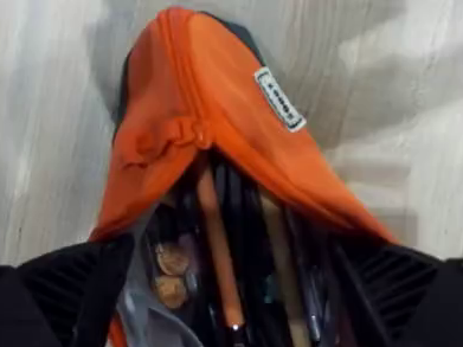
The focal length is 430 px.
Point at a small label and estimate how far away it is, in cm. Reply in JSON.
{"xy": [283, 107], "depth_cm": 20.4}
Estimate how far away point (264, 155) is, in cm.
18.8
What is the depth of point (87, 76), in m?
0.271
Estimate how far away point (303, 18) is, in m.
0.260
